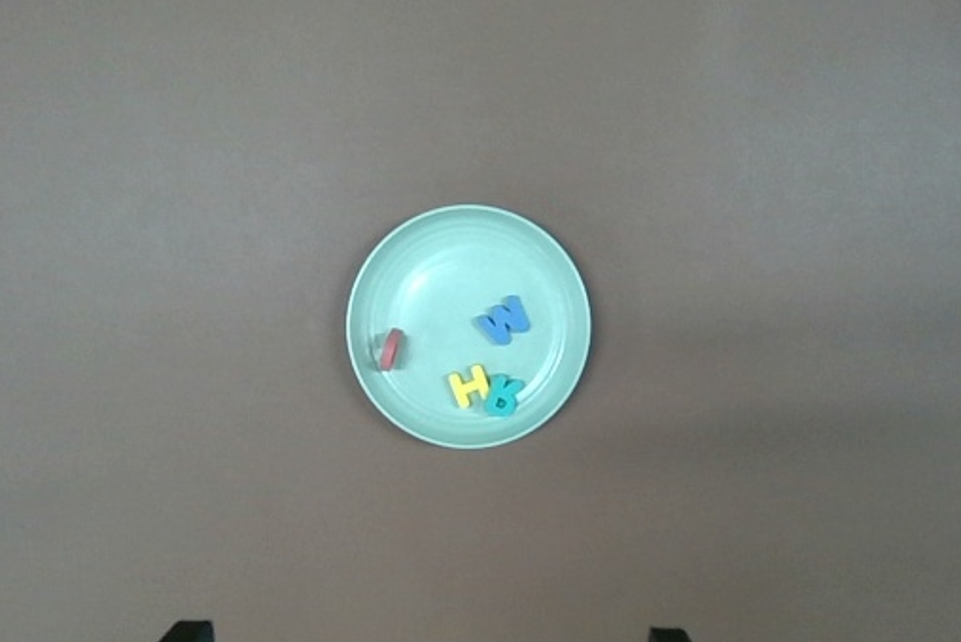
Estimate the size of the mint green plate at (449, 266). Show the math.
Physical size ≈ 19.9 cm
Edge pixels: (468, 205), (468, 447)
Size in pixels = 447 − 205 = 242 px
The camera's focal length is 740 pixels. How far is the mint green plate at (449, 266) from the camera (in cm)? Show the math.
Depth = focal length × physical size ÷ size in pixels = 740 × 19.9 ÷ 242 = 60.9 cm
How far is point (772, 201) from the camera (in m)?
0.61
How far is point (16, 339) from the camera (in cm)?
61.7
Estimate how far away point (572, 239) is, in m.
0.61
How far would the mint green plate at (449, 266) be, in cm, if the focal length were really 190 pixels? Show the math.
Depth = focal length × physical size ÷ size in pixels = 190 × 19.9 ÷ 242 = 15.6 cm
